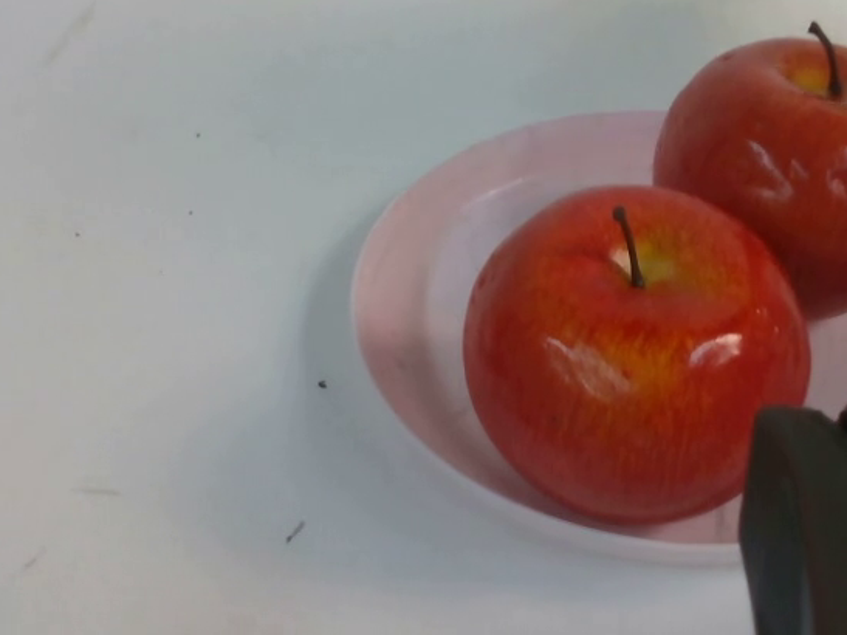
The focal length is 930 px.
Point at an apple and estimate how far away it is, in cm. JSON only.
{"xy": [635, 326], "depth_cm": 18.8}
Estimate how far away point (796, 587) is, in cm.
9.4
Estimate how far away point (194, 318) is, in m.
0.304
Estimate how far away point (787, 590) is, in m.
0.097
